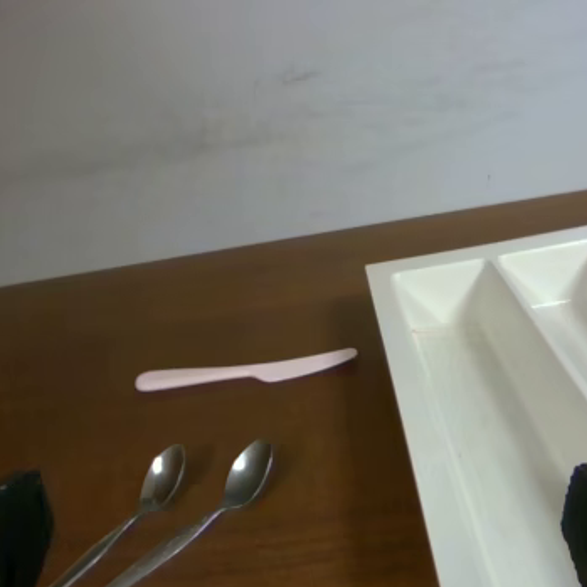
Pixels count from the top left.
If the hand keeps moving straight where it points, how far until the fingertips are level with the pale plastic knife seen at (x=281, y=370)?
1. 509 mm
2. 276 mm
2
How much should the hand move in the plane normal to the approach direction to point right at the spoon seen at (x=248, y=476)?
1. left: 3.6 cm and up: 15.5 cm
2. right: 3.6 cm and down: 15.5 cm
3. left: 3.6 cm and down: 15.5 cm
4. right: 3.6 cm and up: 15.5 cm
3
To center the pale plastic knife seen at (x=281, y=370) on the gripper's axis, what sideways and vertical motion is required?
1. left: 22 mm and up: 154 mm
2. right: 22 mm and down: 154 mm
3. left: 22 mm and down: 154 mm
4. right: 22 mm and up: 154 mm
3
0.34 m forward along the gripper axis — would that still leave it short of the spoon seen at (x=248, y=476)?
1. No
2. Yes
1
